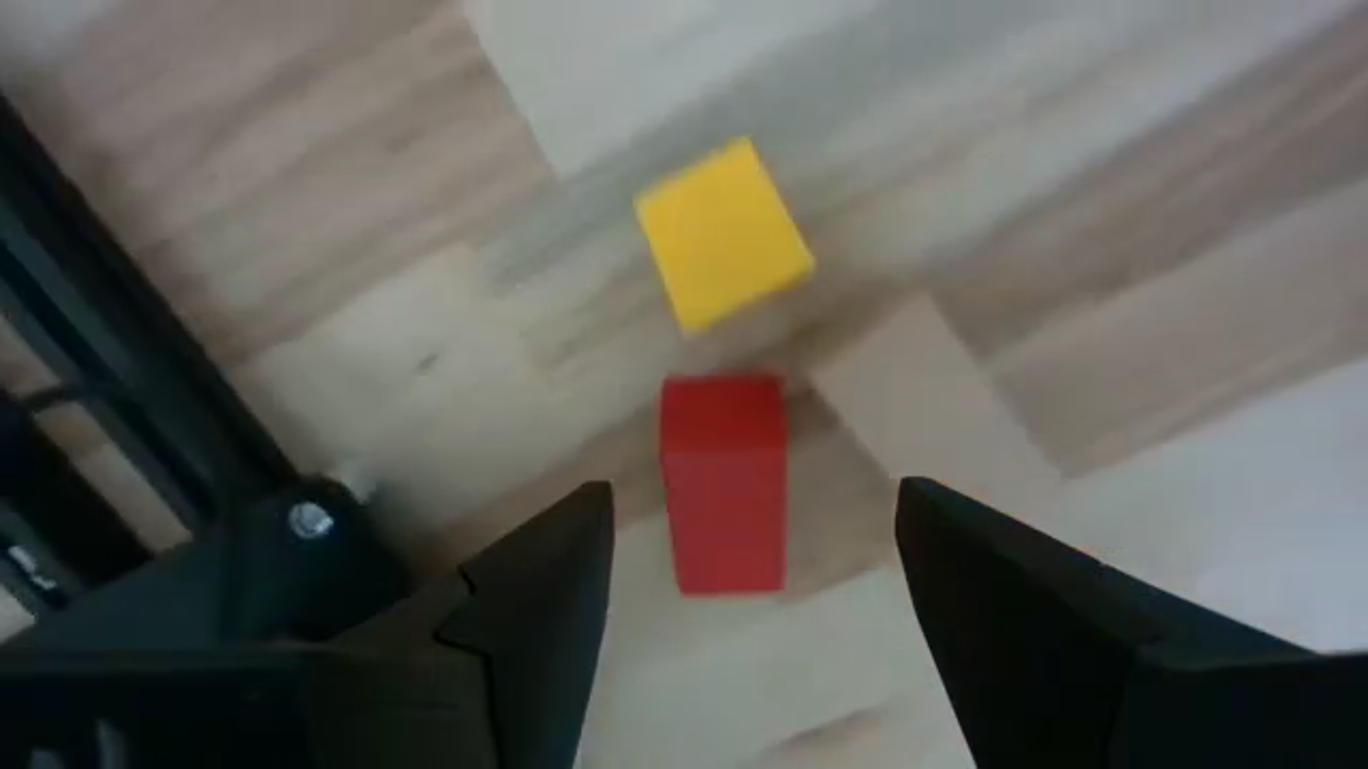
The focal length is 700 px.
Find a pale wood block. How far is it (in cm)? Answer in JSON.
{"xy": [915, 374], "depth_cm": 17.9}
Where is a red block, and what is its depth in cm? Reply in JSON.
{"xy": [727, 507], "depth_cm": 16.5}
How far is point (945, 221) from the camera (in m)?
0.17
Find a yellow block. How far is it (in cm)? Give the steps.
Location: (723, 227)
Opposite edges: (657, 267), (782, 202)
Apparent size = sqrt((782 - 657)^2 + (267 - 202)^2) = 141 px
Real size: about 3.0 cm
Depth = focal length * real size / apparent size = 700 * 3.0 / 141 = 14.9 cm
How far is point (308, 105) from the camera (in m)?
0.16
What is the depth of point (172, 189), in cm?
16.6
